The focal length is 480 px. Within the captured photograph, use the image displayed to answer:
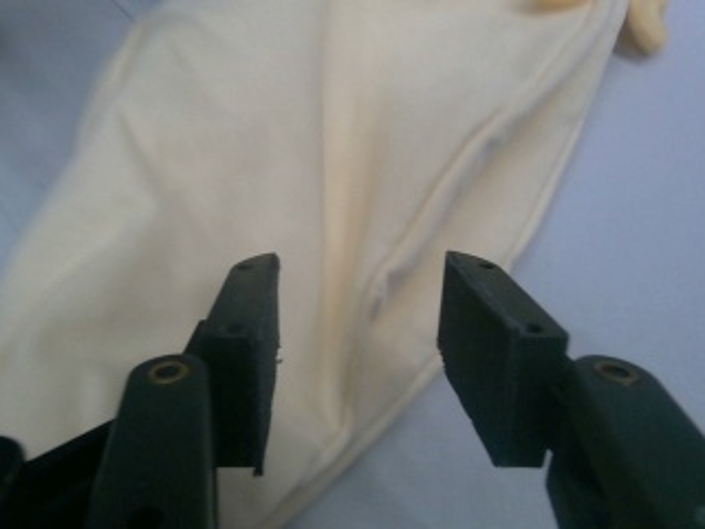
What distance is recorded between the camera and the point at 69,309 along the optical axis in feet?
0.463

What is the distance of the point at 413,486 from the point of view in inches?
5.41

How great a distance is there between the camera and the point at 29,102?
19.5cm

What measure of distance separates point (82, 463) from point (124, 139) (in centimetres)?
14.2

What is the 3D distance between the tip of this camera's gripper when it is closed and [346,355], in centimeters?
3.9

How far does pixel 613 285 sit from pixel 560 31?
10.0 centimetres

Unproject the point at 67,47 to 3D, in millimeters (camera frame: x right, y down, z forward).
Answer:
(-132, -100, 210)

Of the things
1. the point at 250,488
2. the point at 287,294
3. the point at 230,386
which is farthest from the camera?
the point at 287,294

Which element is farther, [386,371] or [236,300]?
[386,371]

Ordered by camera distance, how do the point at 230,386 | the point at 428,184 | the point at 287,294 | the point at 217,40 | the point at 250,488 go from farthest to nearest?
the point at 217,40
the point at 428,184
the point at 287,294
the point at 250,488
the point at 230,386

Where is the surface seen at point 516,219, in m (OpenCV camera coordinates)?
(0.056, -0.015, 0.168)

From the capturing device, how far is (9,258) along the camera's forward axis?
160 millimetres

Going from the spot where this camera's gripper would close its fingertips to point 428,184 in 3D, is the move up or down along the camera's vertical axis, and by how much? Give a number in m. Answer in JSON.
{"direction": "up", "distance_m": 0.034}

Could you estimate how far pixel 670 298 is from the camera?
6.56 inches

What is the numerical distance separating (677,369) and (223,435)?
0.147 m

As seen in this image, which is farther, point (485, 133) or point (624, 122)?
point (624, 122)

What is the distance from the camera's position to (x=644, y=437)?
2.24 inches

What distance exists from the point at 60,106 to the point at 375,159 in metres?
0.139

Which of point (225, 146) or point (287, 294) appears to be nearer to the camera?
point (287, 294)

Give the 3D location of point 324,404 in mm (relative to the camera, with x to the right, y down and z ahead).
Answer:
(-8, 41, 139)

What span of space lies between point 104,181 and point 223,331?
12.5cm

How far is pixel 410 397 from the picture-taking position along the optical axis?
14.2 centimetres

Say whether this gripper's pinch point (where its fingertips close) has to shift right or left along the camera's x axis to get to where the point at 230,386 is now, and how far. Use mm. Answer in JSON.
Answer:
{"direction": "left", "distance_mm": 19}

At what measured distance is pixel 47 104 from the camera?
0.640ft

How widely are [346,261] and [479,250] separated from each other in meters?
0.045

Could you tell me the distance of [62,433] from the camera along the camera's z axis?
0.125 meters

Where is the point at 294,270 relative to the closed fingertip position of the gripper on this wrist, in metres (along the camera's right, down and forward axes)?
(-0.019, -0.005, 0.039)
